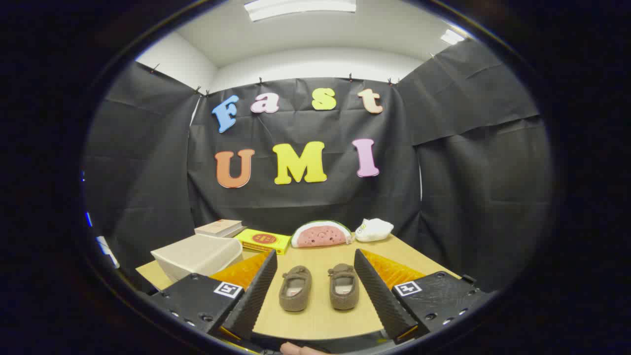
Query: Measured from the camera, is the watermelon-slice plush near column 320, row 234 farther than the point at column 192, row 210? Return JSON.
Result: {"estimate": false}
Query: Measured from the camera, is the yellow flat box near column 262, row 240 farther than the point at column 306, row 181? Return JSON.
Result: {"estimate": false}
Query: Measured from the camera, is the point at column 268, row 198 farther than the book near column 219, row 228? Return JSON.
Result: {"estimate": true}
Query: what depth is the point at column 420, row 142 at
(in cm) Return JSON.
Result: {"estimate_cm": 96.9}
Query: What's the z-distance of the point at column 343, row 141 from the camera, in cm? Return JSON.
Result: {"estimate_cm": 111.0}
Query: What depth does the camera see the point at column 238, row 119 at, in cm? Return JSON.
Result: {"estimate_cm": 111.0}
